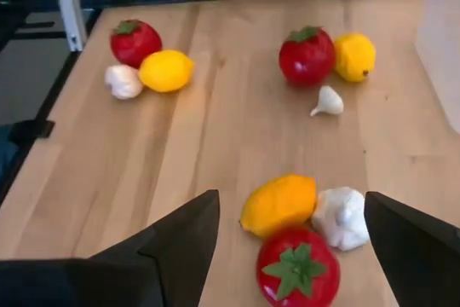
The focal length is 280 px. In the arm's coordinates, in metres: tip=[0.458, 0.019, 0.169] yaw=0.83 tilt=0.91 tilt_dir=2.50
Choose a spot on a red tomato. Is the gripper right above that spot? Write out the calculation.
Red tomato: at (297, 266)
Spot straight below the gripper: (303, 258)
Offset right in the picture: about -0.004 m
Offset up in the picture: about -0.005 m
Picture right, in the arm's axes = (cos(yaw), sin(yaw)) = (cos(0.83), sin(0.83)) = (0.675, 0.738)
Picture up, in the arm's axes = (-sin(yaw), cos(yaw)) = (-0.738, 0.675)
Move = offset right * picture right + offset up * picture up = -0.004 * (0.675, 0.738) + (-0.005) * (-0.738, 0.675) = (0.001, -0.006) m
Target = tip + move = (0.458, 0.019) + (0.001, -0.006) = (0.459, 0.013) m
Length of the move = sqrt(0.001^2 + (-0.006)^2) = 0.006 m
Lined up (within 0.02 m)? 0.006 < 0.02, so yes
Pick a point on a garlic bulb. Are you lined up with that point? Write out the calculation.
Garlic bulb: at (343, 216)
Spot straight below the gripper: (303, 258)
Offset right in the picture: about 0.036 m
Offset up in the picture: about 0.035 m
Picture right, in the arm's axes = (cos(yaw), sin(yaw)) = (cos(0.83), sin(0.83)) = (0.675, 0.738)
Picture up, in the arm's axes = (-sin(yaw), cos(yaw)) = (-0.738, 0.675)
Move = offset right * picture right + offset up * picture up = 0.036 * (0.675, 0.738) + 0.035 * (-0.738, 0.675) = (-0.002, 0.050) m
Target = tip + move = (0.458, 0.019) + (-0.002, 0.050) = (0.456, 0.069) m
Length of the move = sqrt((-0.002)^2 + 0.050^2) = 0.050 m
Lined up (within 0.02 m)? 0.050 >= 0.02, so no
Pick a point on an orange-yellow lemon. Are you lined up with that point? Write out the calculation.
Orange-yellow lemon: at (278, 203)
Spot straight below the gripper: (303, 258)
Offset right in the picture: about -0.019 m
Offset up in the picture: about 0.049 m
Picture right, in the arm's axes = (cos(yaw), sin(yaw)) = (cos(0.83), sin(0.83)) = (0.675, 0.738)
Picture up, in the arm's axes = (-sin(yaw), cos(yaw)) = (-0.738, 0.675)
Move = offset right * picture right + offset up * picture up = -0.019 * (0.675, 0.738) + 0.049 * (-0.738, 0.675) = (-0.049, 0.019) m
Target = tip + move = (0.458, 0.019) + (-0.049, 0.019) = (0.409, 0.038) m
Length of the move = sqrt((-0.049)^2 + 0.019^2) = 0.053 m
Lined up (within 0.02 m)? 0.053 >= 0.02, so no
